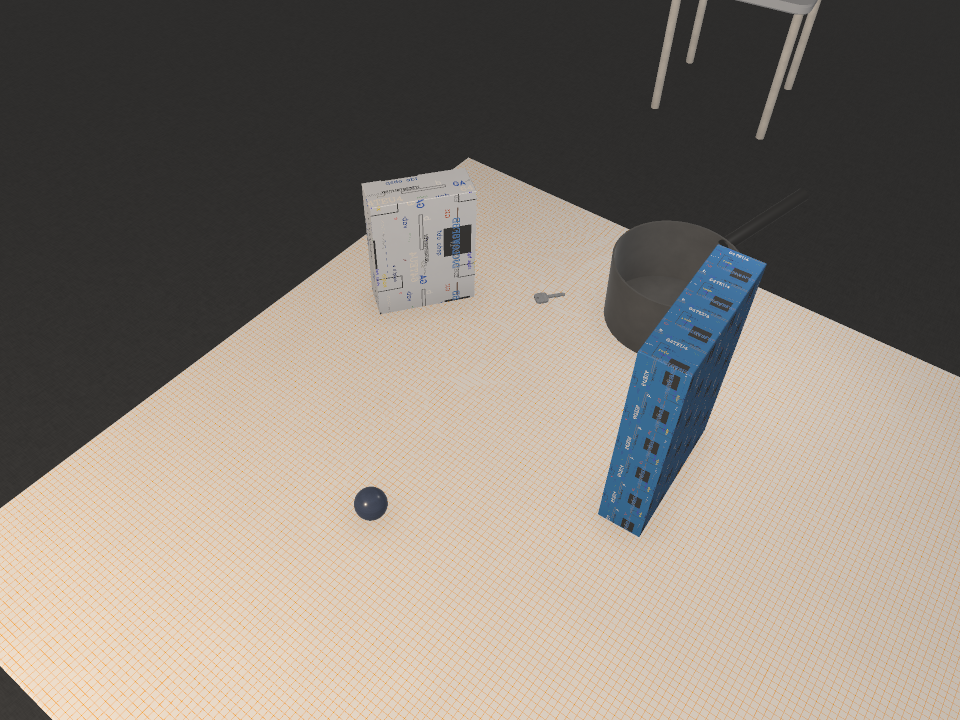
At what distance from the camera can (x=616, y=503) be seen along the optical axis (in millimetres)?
1017

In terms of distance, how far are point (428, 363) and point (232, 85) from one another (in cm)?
213.7

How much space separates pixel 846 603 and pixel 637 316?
0.47 meters

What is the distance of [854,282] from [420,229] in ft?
5.23

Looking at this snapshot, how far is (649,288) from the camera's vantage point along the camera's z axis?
134.4 cm

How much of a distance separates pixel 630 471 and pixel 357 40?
2697 millimetres

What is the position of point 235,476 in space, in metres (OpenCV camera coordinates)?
(-0.324, 0.155, 1.083)

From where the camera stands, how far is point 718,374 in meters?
0.99

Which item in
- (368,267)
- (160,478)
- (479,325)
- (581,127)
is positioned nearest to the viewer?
(160,478)

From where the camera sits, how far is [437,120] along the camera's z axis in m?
2.81

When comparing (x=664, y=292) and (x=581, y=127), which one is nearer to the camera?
(x=664, y=292)

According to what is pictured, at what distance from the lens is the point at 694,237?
1.29 meters

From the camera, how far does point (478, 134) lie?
2.76 meters

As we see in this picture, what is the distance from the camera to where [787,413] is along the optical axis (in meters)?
1.18

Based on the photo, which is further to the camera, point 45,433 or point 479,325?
point 45,433

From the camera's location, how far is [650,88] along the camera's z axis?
299.2cm

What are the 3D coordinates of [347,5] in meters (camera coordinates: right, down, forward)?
(-0.549, -1.470, 3.384)
